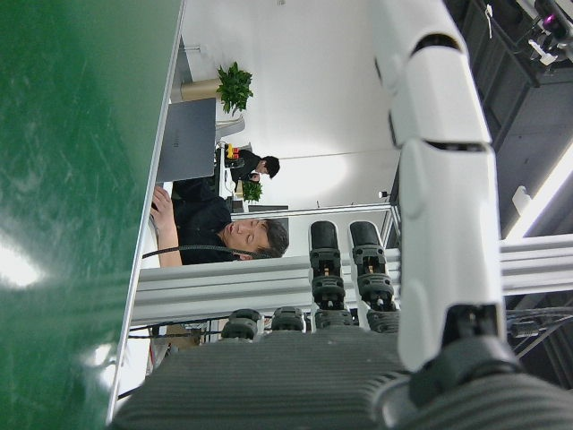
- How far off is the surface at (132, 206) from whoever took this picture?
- I'd estimate 33.1 cm.
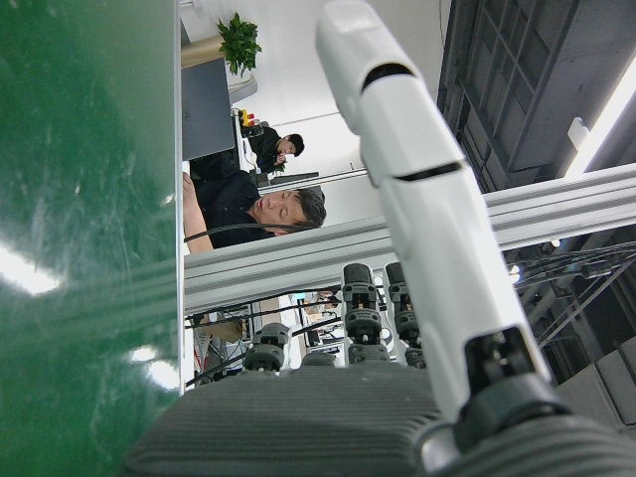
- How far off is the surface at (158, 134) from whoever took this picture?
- I'd estimate 34.6 cm.
